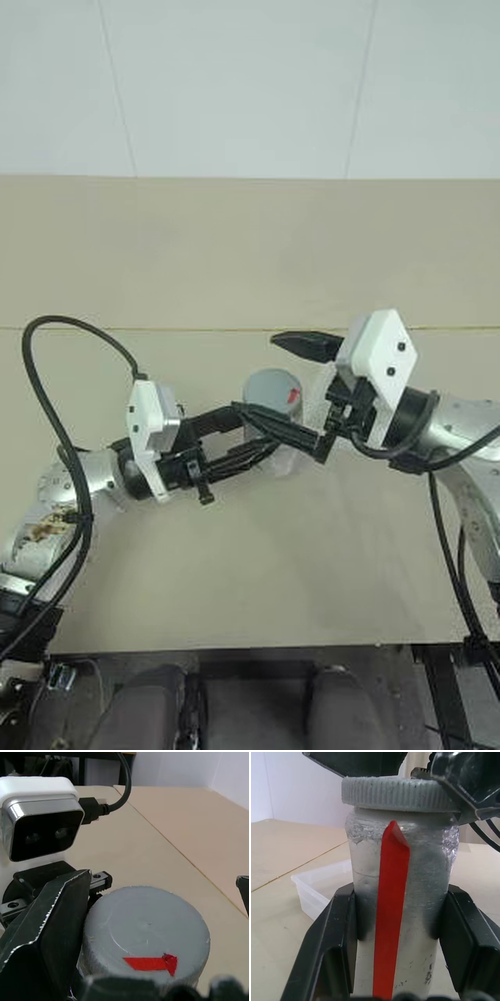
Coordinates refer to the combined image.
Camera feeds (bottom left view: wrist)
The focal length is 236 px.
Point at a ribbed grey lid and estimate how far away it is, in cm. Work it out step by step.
Location: (148, 936)
Endpoints: (84, 926), (210, 944)
Span in the image = √((210 - 84)² + (944 - 926)²) = 127 px
Actual span ≈ 4.3 cm
Distance from the camera = focal length · actual span / span in the image = 236 · 4.3 / 127 = 8.0 cm
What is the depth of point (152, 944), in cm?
7.5
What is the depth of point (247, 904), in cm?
9.4
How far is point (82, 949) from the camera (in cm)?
8.1
